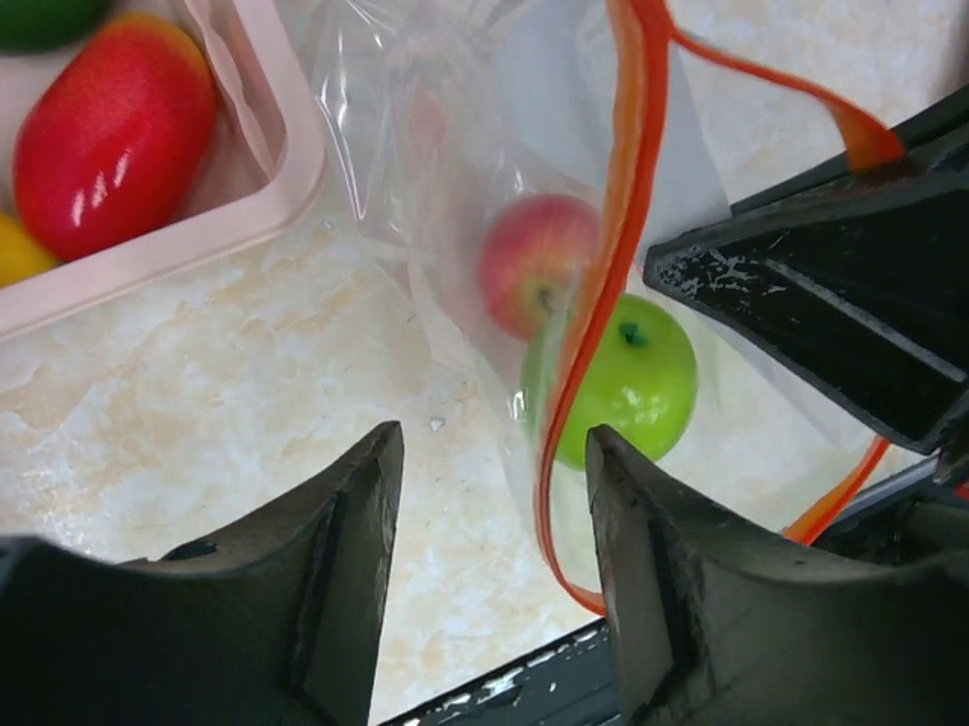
### What distance is the light green apple at (633, 378) from the camera at?
24.3 cm.

### Figure out the length of the red fruit at (109, 130).
10.7 cm.

### Estimate how far from the lens the red fruit at (109, 130) is.
23.8 cm.

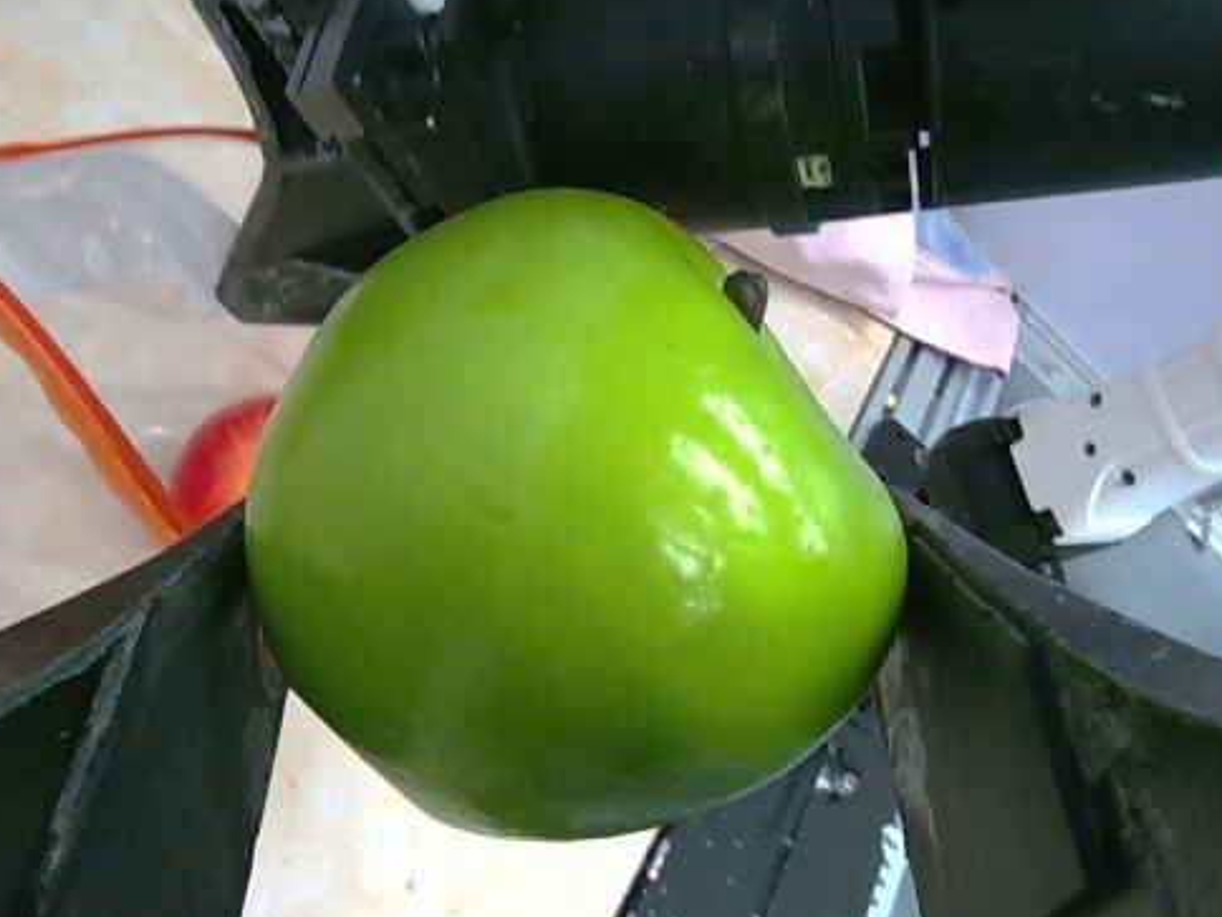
### What distance is the green apple at (566, 511) from the camera at?
9.6 cm.

